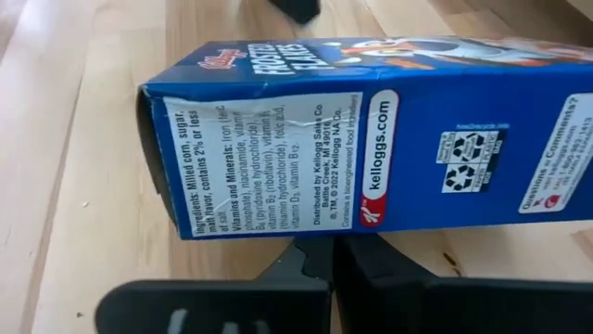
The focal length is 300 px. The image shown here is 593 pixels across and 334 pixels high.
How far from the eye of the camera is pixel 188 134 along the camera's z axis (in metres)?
0.062

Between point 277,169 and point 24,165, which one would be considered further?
point 24,165

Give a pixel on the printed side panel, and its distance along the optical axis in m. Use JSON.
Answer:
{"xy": [306, 200], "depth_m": 0.072}

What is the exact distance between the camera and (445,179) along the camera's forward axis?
0.073 metres

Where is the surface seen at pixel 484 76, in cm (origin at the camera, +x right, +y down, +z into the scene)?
(3.9, -1.9, 6.3)

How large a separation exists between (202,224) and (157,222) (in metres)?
0.057

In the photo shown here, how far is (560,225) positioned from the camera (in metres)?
0.123

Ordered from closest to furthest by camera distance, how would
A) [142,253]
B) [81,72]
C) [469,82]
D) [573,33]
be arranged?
1. [469,82]
2. [142,253]
3. [81,72]
4. [573,33]

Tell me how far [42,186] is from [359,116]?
137 millimetres

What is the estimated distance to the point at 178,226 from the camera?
73 mm

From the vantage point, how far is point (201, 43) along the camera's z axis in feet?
0.577

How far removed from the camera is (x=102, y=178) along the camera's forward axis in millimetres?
127

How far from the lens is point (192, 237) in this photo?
74mm

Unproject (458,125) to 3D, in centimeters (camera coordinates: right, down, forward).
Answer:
(3.6, -0.9, 6.7)

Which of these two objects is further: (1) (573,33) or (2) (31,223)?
(1) (573,33)

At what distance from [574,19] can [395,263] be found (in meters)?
0.239

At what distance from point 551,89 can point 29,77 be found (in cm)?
22.1

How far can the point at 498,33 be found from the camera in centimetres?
18.9
